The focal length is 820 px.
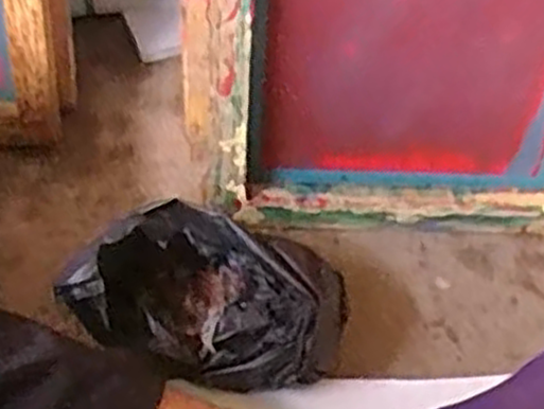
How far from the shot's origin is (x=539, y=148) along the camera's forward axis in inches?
29.46

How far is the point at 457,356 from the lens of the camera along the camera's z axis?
70.6 cm

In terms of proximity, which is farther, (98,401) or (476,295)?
(476,295)

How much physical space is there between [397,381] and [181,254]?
0.20 metres

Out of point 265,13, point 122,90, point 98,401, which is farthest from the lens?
point 122,90

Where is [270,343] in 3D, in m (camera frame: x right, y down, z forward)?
(-0.001, 0.109, 0.641)

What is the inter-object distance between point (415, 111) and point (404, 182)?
0.242 ft

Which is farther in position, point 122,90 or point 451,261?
point 122,90

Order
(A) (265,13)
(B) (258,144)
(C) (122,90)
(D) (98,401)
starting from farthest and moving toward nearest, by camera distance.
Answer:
1. (C) (122,90)
2. (B) (258,144)
3. (A) (265,13)
4. (D) (98,401)

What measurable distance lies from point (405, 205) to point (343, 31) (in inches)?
7.22

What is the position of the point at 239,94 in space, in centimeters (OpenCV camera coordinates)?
(-2.7, -9.0, 66.4)

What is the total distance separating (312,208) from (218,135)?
12.5 cm

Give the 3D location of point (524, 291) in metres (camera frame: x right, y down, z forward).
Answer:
(0.226, 0.078, 0.753)

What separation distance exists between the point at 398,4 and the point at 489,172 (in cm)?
19.4

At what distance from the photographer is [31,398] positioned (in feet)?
1.72

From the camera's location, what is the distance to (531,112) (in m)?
0.71

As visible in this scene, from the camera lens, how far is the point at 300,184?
76.1 cm

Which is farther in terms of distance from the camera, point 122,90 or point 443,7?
point 122,90

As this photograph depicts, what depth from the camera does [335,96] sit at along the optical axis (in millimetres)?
711

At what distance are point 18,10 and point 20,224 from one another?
0.660 feet

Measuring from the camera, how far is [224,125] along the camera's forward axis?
69.3 centimetres

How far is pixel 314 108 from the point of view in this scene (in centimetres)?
71.8

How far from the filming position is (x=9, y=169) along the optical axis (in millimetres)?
788
